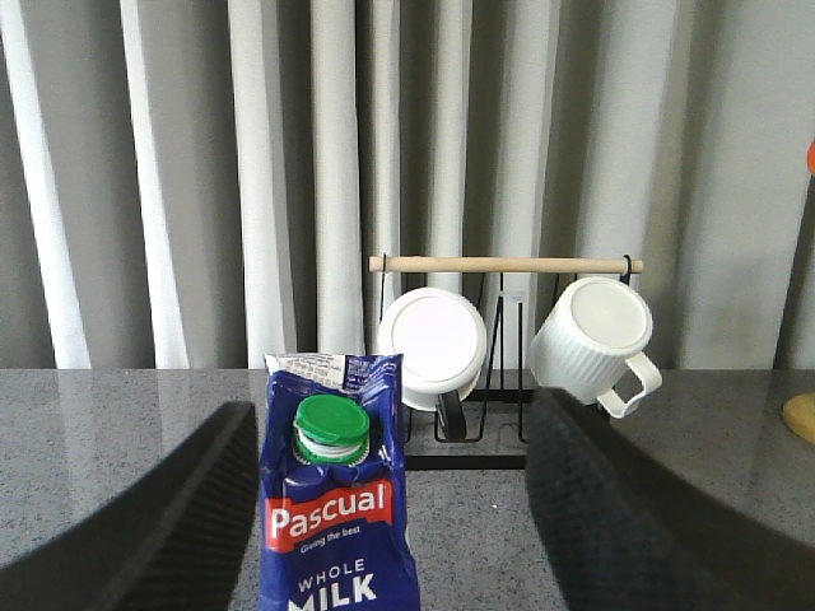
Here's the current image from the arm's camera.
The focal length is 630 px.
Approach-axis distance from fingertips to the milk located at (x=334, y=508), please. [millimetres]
around 101 mm

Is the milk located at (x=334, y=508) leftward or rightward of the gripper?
left

